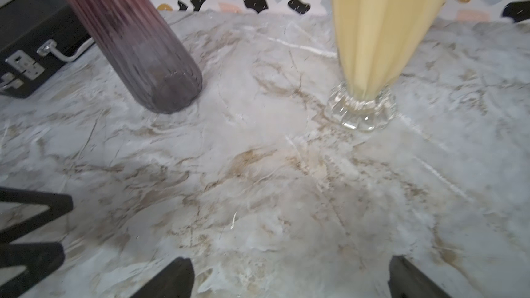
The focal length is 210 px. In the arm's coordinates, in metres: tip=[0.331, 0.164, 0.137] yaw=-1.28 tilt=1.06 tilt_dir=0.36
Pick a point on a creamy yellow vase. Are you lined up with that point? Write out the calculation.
Creamy yellow vase: at (388, 1)
Where the gripper would land, going straight down: (307, 284)
Offset right in the picture: about 0.073 m
Offset up in the picture: about 0.153 m
Picture right, in the arm's axes = (cos(yaw), sin(yaw)) = (cos(-1.28), sin(-1.28)) = (0.287, -0.958)
Picture up, in the arm's axes = (-sin(yaw), cos(yaw)) = (0.958, 0.287)
Move = offset right * picture right + offset up * picture up = 0.073 * (0.287, -0.958) + 0.153 * (0.958, 0.287) = (0.168, -0.026) m
Target = tip + move = (0.331, 0.164) + (0.168, -0.026) = (0.499, 0.138) m
Length of the move = sqrt(0.168^2 + (-0.026)^2) = 0.170 m
Lined up (within 0.02 m)? 0.170 >= 0.02, so no
